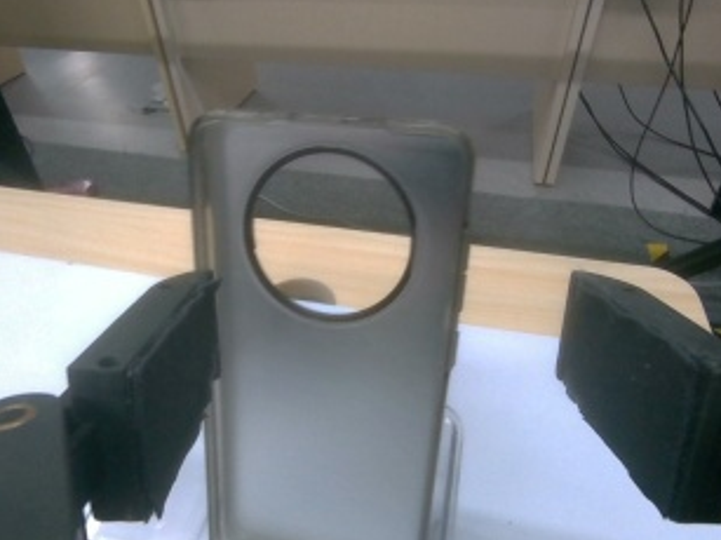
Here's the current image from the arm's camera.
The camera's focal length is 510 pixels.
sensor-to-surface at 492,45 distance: 1.36 metres
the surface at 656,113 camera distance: 1.78 metres
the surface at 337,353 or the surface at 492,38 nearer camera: The surface at 337,353
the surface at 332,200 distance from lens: 1.58 metres
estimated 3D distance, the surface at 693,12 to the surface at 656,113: 0.63 metres
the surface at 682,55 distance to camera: 1.26 metres
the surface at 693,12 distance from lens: 1.20 metres
